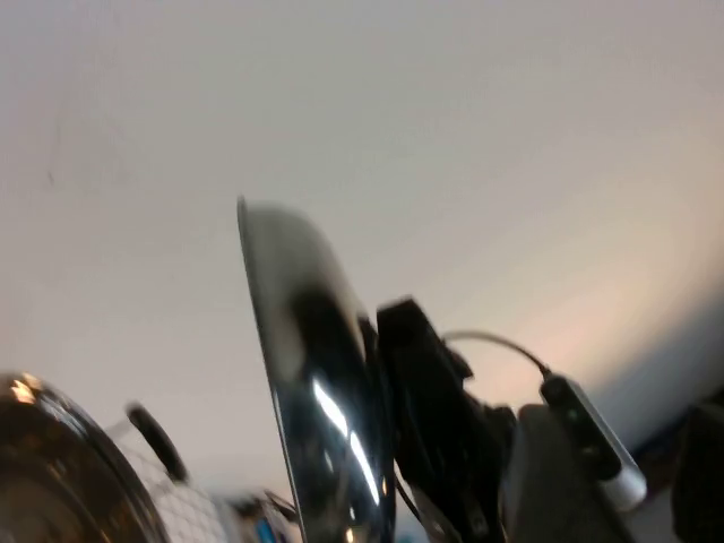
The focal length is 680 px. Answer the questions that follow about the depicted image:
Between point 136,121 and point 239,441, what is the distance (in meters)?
0.518

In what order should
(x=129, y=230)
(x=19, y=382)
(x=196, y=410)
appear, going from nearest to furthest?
1. (x=19, y=382)
2. (x=129, y=230)
3. (x=196, y=410)

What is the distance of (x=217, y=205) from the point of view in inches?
25.22

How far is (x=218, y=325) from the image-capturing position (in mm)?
762

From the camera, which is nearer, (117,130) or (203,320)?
(117,130)

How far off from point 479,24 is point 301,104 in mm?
168

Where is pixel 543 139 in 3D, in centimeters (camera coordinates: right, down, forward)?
(19.2, -14.6, 70.9)

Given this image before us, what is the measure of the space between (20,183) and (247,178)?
18.5 cm

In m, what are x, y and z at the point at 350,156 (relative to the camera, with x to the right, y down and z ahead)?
(-0.007, -0.116, 0.638)

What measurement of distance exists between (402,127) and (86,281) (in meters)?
0.334

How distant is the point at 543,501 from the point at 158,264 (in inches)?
24.94

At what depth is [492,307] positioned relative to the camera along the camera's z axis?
871mm

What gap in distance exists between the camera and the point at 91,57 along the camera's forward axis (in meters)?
0.515

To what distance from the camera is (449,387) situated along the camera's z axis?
33.0 cm

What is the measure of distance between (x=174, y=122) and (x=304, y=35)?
0.128 m

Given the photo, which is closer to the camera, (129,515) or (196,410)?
(129,515)

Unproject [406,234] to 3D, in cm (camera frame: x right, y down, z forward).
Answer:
(5.3, -4.9, 73.2)

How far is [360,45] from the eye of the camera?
0.568 meters

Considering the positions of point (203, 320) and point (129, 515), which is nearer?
point (129, 515)

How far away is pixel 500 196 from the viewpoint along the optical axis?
2.428ft

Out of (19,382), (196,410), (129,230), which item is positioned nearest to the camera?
(19,382)

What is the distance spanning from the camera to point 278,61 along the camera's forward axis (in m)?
0.552

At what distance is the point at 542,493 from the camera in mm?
82
